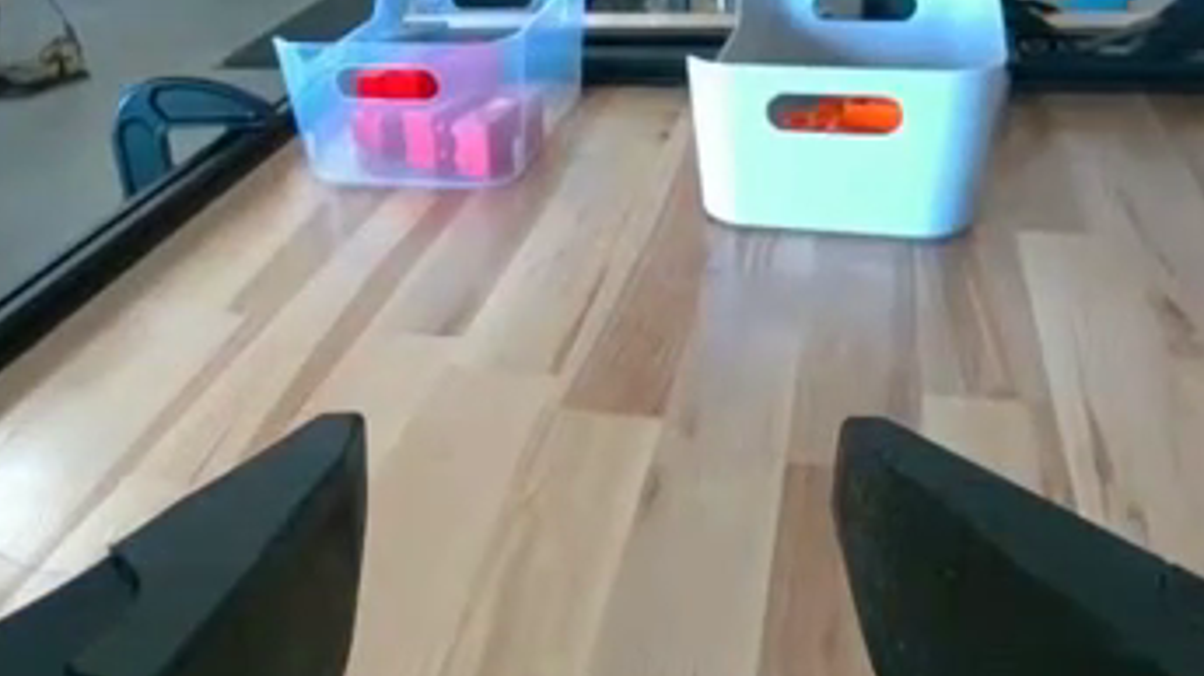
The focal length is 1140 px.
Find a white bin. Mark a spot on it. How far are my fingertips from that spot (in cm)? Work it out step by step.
Where the fingertips would meet: at (624, 475), depth ≈ 11.0 cm
White bin: at (841, 103), depth ≈ 49.7 cm
Ahead = object depth - fingertip depth = 49.7 - 11.0 = 38.7 cm
Right of the fingertips ≈ 13.1 cm
Down from the fingertips ≈ -9.5 cm
Distance = √(ahead² + right² + down²) = √(38.7² + 13.1² + (-9.5)²) = 41.9 cm
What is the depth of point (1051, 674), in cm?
7.2
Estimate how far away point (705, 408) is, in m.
0.395
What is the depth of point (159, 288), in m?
0.519
